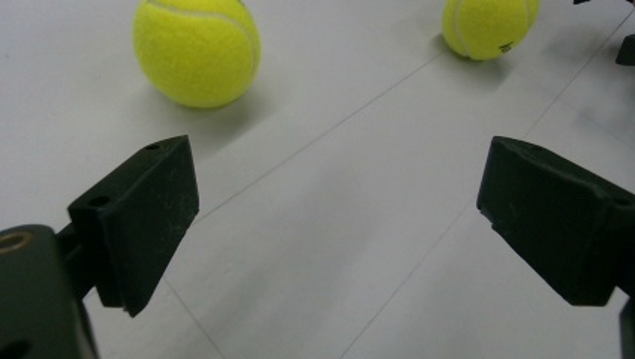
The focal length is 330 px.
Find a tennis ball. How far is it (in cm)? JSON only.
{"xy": [195, 35], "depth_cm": 15.0}
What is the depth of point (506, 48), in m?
0.245
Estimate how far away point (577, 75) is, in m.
0.292
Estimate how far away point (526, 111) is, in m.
0.253
